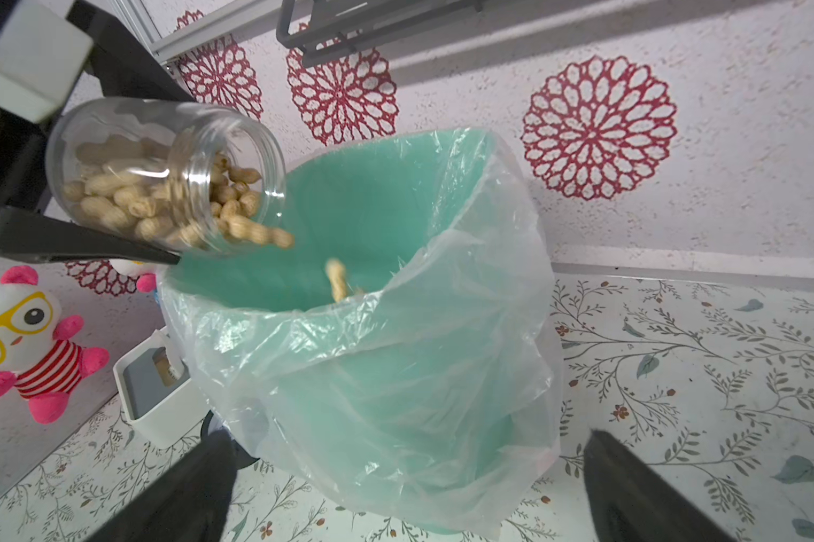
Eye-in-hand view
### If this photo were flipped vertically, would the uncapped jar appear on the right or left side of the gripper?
Left

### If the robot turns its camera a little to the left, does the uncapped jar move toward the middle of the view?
Yes

